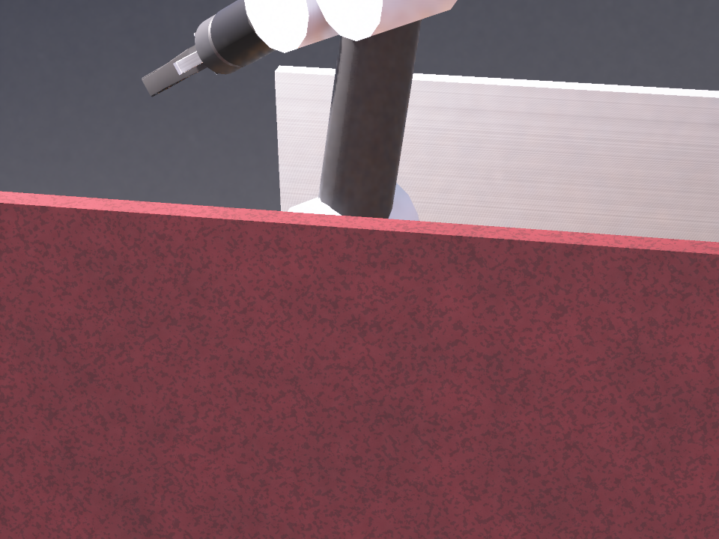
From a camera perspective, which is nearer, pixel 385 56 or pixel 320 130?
pixel 385 56

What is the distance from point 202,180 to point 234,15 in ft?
7.45

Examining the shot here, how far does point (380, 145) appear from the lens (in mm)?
2584

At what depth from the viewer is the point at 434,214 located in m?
2.97

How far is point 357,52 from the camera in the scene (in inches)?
99.65

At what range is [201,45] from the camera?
2.73 metres

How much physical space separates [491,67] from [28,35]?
40.07 inches

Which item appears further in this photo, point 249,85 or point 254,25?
point 249,85

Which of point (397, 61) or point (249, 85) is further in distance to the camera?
point (249, 85)

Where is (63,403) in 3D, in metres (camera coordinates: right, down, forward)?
(-0.216, 0.097, 1.943)

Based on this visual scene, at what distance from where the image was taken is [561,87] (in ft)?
9.42

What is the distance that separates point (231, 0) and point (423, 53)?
0.56 meters

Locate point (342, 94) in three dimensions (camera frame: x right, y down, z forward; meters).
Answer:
(-0.016, -0.168, 2.566)

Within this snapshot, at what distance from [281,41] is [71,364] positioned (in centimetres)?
74.1

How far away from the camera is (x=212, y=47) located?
2.71 meters

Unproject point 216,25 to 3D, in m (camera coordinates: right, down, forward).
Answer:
(-0.146, -0.247, 2.704)

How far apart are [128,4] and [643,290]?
13.768ft

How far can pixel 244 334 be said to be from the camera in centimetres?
188.2

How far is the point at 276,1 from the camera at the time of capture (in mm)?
2582

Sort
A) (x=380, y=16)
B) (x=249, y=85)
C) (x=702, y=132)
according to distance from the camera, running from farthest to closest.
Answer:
(x=249, y=85) → (x=702, y=132) → (x=380, y=16)

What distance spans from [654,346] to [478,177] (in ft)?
3.74

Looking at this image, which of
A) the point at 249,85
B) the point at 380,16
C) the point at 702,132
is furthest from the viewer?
the point at 249,85

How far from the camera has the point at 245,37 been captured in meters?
2.67
